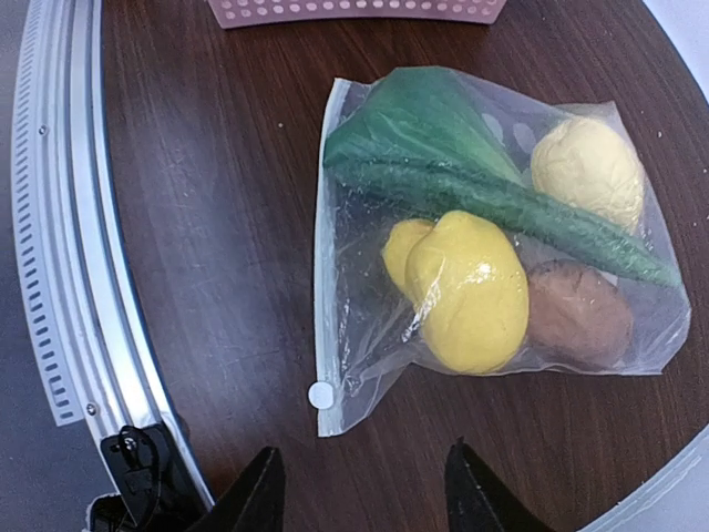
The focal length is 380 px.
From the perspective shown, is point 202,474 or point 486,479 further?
point 202,474

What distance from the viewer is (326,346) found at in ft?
0.846

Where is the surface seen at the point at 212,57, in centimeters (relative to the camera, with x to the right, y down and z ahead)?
(-13.6, -18.9, 29.1)

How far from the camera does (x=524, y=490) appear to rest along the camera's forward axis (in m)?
0.255

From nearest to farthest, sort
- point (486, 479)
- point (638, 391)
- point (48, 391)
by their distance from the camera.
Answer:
point (486, 479) → point (48, 391) → point (638, 391)

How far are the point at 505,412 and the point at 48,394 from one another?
0.393 m

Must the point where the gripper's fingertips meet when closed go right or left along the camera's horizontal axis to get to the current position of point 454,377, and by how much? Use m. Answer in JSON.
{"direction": "right", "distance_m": 0.069}

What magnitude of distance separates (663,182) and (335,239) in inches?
13.55

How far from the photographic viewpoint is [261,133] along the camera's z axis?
0.928ft

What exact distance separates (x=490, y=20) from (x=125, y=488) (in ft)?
1.760

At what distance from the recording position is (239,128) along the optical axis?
0.283 meters

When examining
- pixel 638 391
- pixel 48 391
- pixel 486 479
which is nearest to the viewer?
pixel 486 479

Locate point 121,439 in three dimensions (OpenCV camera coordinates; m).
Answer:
(-0.192, 0.141, 0.237)

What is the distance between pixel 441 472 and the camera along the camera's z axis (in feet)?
0.838

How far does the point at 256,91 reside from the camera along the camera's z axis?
0.288 m

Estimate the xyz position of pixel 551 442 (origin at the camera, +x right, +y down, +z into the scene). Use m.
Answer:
(0.159, 0.149, 0.261)

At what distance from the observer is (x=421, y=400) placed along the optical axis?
263 millimetres

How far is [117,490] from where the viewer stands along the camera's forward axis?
0.763ft

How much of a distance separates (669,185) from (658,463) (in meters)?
0.291

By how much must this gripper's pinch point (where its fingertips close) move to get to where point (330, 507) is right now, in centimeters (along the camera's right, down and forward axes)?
(-2.4, 13.3, 15.6)

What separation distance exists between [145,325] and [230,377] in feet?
0.264

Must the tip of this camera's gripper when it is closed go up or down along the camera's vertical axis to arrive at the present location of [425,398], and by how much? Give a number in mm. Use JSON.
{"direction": "down", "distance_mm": 45}

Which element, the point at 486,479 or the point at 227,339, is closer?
the point at 486,479

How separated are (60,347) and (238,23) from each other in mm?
333

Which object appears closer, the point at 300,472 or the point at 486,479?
the point at 486,479

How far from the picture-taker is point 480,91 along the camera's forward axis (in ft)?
0.969

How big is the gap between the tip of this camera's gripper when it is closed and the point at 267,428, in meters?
0.189
